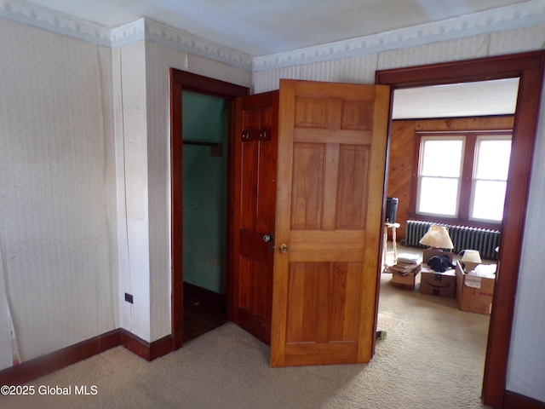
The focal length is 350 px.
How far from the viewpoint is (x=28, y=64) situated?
6.94ft

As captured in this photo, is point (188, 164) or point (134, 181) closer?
point (134, 181)

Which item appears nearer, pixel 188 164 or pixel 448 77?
pixel 448 77

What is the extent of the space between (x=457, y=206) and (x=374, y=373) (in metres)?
4.62

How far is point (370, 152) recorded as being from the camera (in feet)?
7.89

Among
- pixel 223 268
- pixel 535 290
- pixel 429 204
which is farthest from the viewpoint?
pixel 429 204

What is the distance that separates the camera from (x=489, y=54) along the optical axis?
205cm

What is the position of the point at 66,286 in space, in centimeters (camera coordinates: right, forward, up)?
(-144, 242, -58)

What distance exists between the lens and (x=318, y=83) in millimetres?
2332

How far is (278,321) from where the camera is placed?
250 cm

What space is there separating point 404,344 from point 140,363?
83.6 inches

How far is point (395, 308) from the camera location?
145 inches

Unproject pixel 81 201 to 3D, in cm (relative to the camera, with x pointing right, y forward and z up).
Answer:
(-136, 245, 2)

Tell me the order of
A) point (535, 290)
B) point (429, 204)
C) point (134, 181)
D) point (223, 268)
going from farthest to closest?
point (429, 204)
point (223, 268)
point (134, 181)
point (535, 290)

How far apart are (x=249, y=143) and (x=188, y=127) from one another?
82cm

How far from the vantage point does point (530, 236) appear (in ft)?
6.59

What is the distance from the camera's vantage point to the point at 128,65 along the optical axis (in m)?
2.42

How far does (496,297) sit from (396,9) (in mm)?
1840

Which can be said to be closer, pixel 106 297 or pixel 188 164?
pixel 106 297

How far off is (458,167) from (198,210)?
482 centimetres

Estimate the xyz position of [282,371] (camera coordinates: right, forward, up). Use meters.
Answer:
(0.07, 2.49, -1.20)

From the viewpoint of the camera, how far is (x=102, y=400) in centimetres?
212

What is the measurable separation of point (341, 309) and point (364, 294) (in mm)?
203
